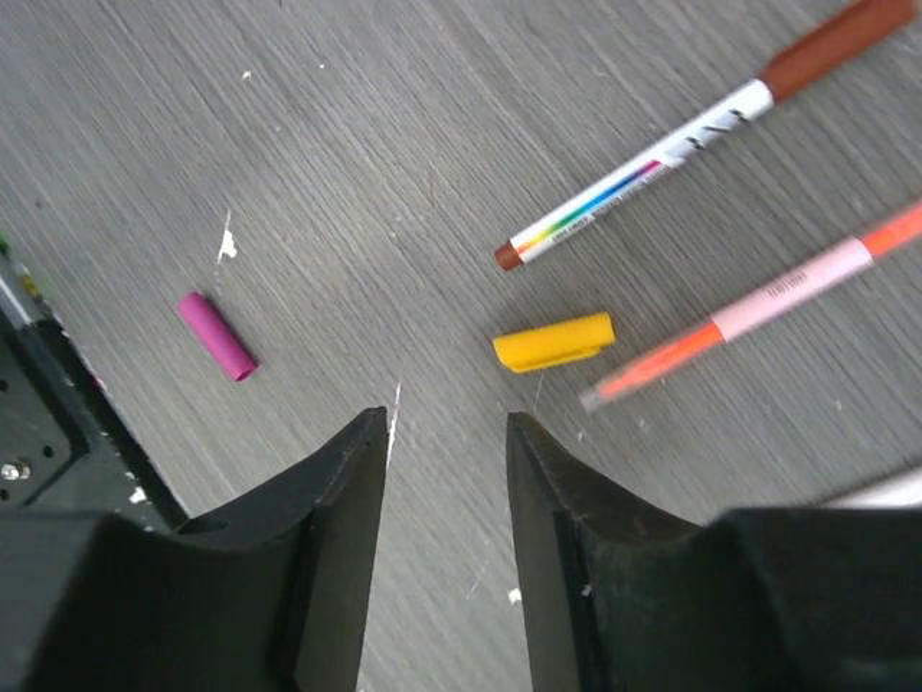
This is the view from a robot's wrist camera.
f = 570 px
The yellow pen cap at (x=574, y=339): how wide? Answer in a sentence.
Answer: Measured across, the yellow pen cap at (x=574, y=339) comes to 14 millimetres.
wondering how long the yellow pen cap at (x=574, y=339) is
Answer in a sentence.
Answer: Based on the photo, the length of the yellow pen cap at (x=574, y=339) is estimated at 42 millimetres.
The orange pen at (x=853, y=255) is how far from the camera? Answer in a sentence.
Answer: Measured from the camera, the orange pen at (x=853, y=255) is 174 millimetres away.
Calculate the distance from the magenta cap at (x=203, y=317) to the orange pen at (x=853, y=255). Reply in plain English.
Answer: Straight-line distance, the magenta cap at (x=203, y=317) to the orange pen at (x=853, y=255): 240 millimetres.
